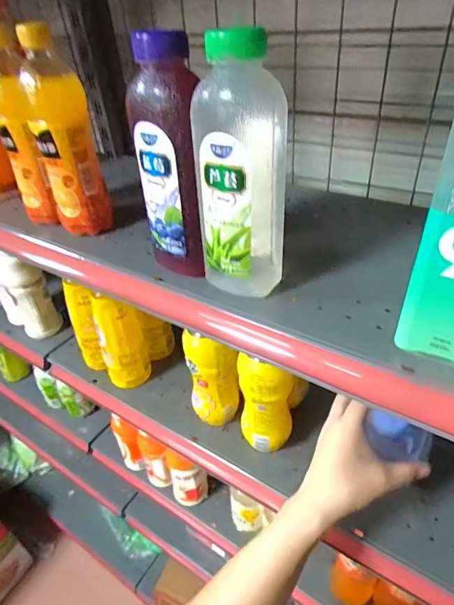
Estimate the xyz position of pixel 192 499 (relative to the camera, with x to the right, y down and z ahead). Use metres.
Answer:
(-0.065, 0.372, 0.754)

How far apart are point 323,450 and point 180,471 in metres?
0.386

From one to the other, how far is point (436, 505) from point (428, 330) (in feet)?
1.052

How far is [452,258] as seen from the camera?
0.238 m

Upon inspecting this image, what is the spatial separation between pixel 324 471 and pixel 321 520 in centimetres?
4.3

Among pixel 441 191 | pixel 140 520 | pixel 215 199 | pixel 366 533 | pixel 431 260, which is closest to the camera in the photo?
pixel 441 191

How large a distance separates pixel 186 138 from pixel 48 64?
191 mm

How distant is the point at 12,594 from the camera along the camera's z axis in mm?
1481

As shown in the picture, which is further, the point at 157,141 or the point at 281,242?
the point at 281,242

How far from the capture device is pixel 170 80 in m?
0.296

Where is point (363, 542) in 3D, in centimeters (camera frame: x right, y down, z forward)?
(15.4, 27.0, 44.9)

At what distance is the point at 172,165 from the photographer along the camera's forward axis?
1.075 ft

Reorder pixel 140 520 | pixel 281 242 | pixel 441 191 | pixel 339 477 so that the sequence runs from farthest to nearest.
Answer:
pixel 140 520
pixel 339 477
pixel 281 242
pixel 441 191

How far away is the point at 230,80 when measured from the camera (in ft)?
0.876

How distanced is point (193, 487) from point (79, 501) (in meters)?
1.194

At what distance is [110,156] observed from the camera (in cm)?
67.1

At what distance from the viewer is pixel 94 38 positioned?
61.1 cm

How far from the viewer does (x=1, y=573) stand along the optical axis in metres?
1.425

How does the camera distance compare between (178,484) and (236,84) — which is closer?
(236,84)

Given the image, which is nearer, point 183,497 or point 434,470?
point 434,470

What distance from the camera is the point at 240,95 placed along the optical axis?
266 mm

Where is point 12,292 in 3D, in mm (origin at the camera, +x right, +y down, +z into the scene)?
(-370, -17, 687)

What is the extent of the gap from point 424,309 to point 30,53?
41.2cm
